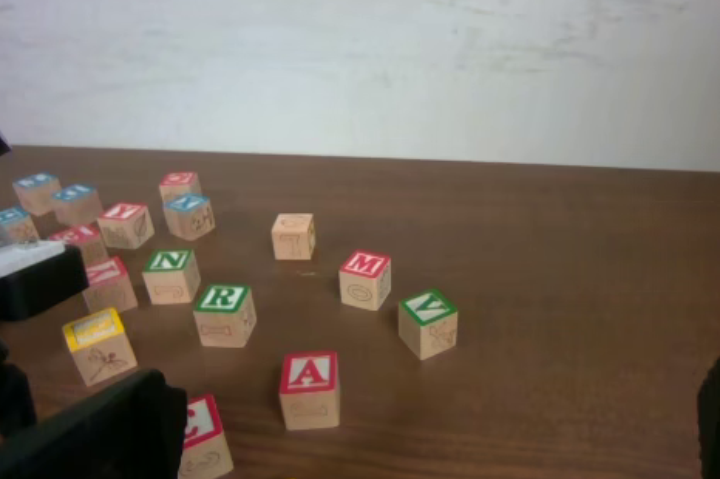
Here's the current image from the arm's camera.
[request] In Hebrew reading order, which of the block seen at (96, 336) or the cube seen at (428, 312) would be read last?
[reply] the block
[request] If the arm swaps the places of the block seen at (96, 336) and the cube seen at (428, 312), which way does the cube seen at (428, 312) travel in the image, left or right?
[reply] left
